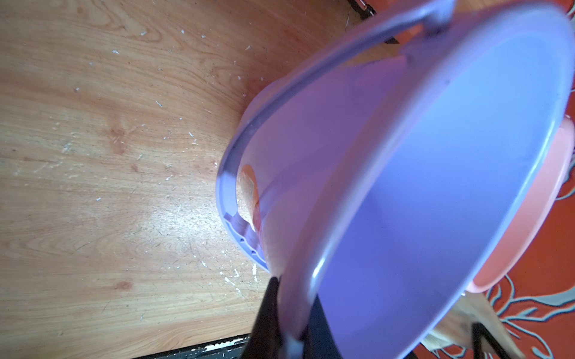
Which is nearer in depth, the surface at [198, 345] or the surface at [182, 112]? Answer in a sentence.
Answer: The nearer to the camera, of the surface at [198, 345] and the surface at [182, 112], is the surface at [182, 112].
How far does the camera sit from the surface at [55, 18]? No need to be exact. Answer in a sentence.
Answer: The distance between the lens and the surface at [55, 18] is 16 cm.
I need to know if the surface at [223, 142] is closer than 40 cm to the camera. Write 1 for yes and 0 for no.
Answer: 1
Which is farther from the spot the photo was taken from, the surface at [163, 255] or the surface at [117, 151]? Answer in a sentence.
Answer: When the surface at [163, 255] and the surface at [117, 151] are compared by camera distance, the farther is the surface at [163, 255].
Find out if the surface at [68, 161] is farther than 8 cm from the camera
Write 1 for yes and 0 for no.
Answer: 1
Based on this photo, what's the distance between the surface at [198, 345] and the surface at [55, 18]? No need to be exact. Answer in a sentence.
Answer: The surface at [198, 345] and the surface at [55, 18] are 41 cm apart.
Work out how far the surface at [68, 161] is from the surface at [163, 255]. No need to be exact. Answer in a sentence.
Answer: The distance from the surface at [68, 161] to the surface at [163, 255] is 13 cm.
